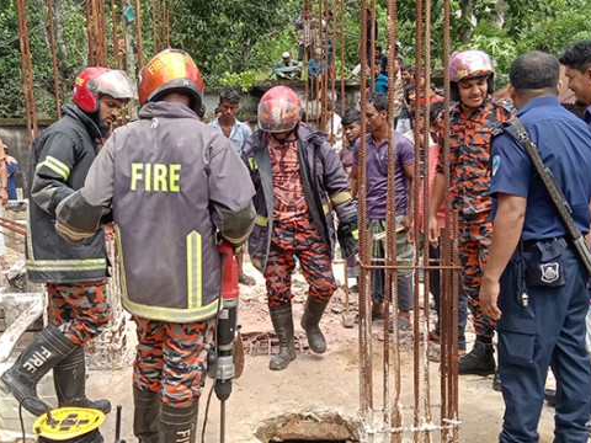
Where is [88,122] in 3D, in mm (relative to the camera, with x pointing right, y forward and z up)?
(-1147, 3663, 548)

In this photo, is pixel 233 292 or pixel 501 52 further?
pixel 501 52

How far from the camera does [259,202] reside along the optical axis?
4630 millimetres

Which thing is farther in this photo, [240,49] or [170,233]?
[240,49]

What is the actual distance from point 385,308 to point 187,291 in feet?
2.92

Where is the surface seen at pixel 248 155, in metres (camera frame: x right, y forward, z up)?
(-0.33, 4.64, 0.46)

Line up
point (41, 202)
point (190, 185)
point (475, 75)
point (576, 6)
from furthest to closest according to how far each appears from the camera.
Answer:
1. point (576, 6)
2. point (475, 75)
3. point (41, 202)
4. point (190, 185)

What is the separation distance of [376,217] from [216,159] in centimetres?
263

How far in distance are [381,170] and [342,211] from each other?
0.69 metres

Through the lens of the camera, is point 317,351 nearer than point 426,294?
No

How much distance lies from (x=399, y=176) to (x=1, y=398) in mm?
3102

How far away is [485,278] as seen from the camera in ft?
9.72

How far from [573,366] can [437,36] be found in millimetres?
8213

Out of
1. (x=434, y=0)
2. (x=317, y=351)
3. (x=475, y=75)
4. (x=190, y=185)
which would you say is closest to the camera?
(x=190, y=185)

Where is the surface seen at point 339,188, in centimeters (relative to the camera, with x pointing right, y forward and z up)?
(30, 461, 22)

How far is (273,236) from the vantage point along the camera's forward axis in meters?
4.63

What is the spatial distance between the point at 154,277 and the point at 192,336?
0.34 m

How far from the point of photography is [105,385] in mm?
4415

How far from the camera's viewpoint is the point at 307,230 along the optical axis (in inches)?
181

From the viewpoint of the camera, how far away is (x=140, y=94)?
307 centimetres

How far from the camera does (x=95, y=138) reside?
3.74 meters

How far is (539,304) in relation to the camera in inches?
117

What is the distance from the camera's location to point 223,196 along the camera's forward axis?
9.41 feet
